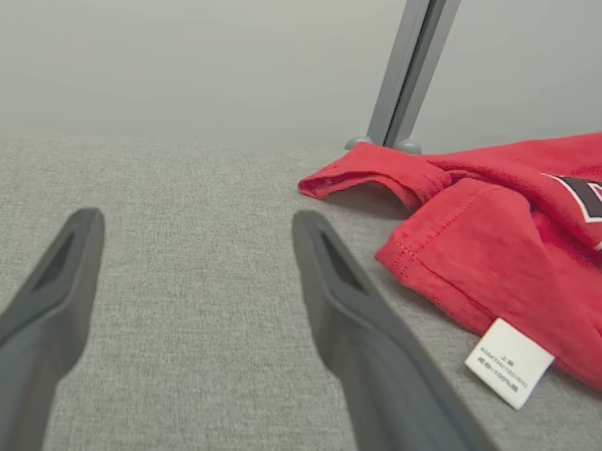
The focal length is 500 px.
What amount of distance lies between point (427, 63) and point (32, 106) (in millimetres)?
527

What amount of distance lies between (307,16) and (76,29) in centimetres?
28.5

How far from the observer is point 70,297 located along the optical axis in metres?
0.074

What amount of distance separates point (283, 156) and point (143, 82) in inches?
12.98

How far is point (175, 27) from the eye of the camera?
57.9cm

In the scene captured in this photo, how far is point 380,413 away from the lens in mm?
69

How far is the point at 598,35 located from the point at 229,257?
2.116ft

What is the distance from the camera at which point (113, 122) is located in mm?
637

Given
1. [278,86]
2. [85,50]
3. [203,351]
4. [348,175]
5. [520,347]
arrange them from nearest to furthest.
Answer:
[203,351] → [520,347] → [348,175] → [85,50] → [278,86]

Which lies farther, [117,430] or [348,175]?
[348,175]

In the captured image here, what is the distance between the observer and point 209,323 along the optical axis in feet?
0.721

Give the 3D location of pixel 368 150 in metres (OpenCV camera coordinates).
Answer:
(0.042, -0.048, 0.327)

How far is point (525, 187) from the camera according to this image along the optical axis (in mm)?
302

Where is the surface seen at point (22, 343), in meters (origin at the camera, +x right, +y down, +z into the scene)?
(-0.039, 0.017, 0.066)

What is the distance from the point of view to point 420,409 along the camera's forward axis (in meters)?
0.068

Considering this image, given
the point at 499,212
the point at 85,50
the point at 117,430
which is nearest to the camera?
the point at 117,430

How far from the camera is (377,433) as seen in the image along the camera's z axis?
0.069 meters

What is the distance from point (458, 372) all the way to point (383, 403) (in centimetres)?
17.1

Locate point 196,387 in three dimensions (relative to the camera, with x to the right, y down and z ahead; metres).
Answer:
(-0.041, 0.064, 0.194)

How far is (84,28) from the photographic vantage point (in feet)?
1.831

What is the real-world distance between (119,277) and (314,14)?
18.77 inches

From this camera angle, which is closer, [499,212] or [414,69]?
[499,212]

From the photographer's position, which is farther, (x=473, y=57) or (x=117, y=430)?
(x=473, y=57)
